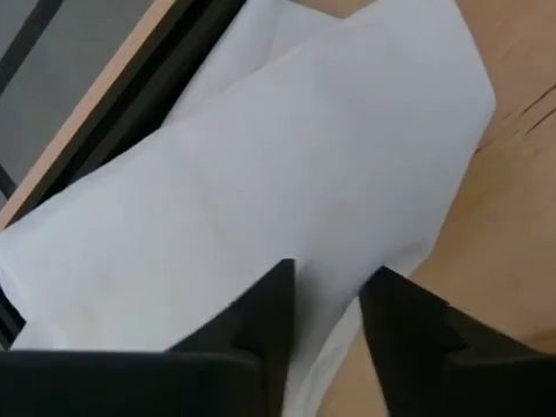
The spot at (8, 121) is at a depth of 1340 millimeters.
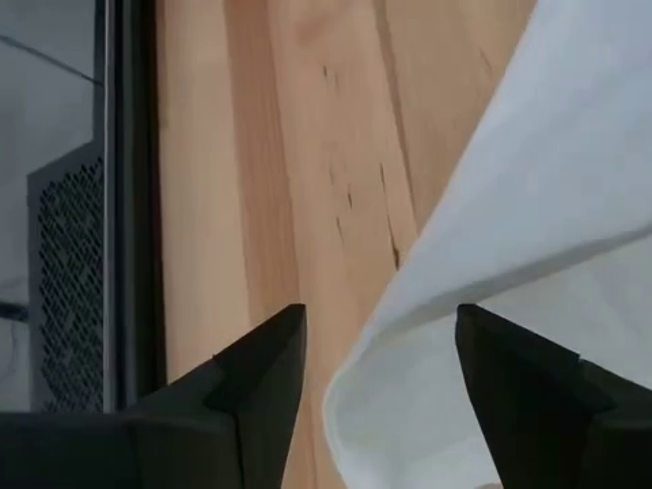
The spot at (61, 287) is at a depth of 588 millimeters.
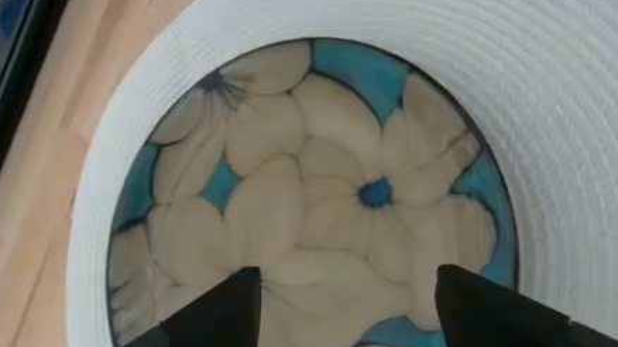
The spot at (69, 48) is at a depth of 368 millimeters.
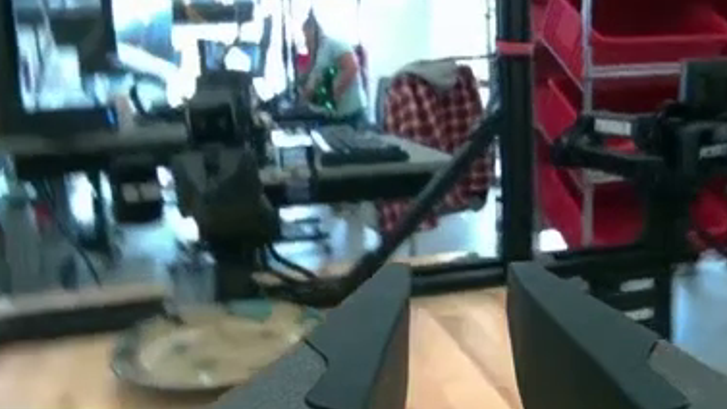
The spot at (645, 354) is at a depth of 69 millimeters.
